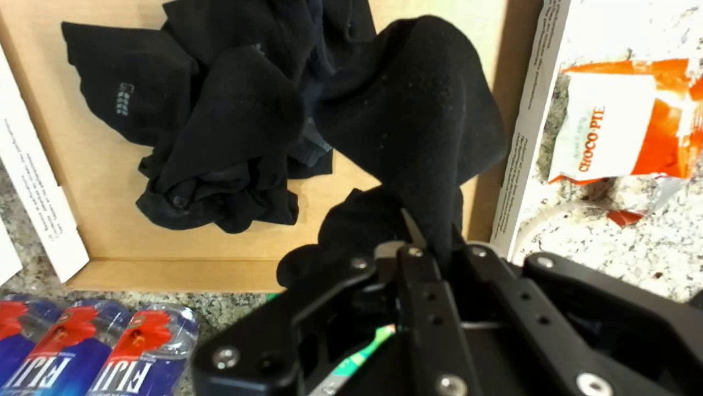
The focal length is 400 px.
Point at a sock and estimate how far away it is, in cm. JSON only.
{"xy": [138, 70], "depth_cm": 26.8}
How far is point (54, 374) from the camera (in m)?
0.34
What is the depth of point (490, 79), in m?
0.31
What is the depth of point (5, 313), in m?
0.39
